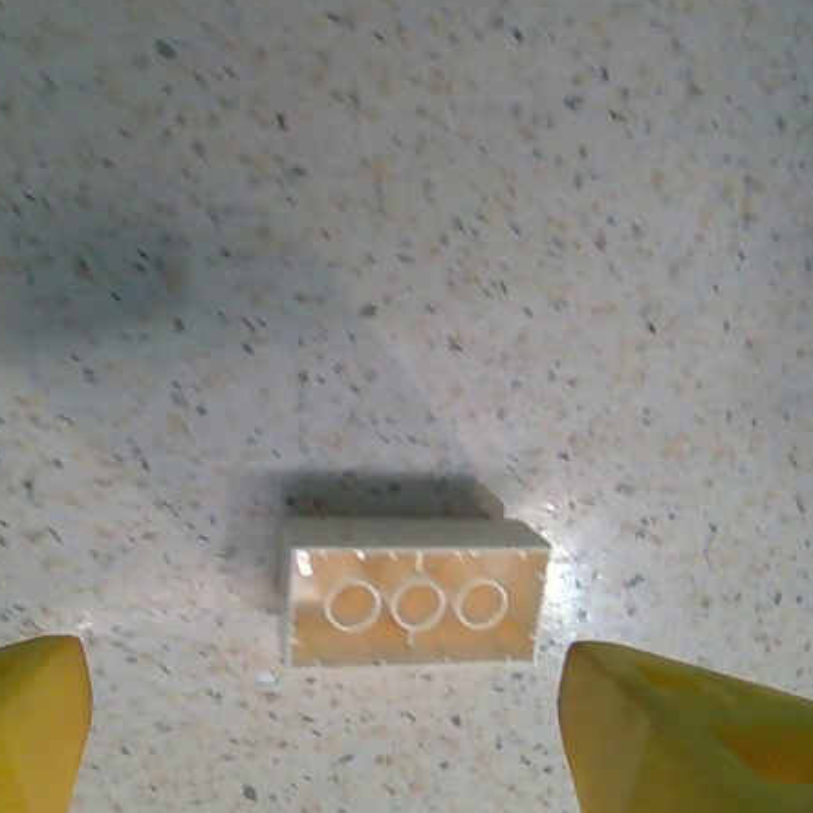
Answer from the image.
Q1. Not the length, the width: how wide is the cream lego brick located at (383, 590), in mm? Format: JSON
A1. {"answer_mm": 35}

Q2. Let me know the depth of the cream lego brick located at (383, 590). Give it in mm. Format: JSON
A2. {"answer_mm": 166}

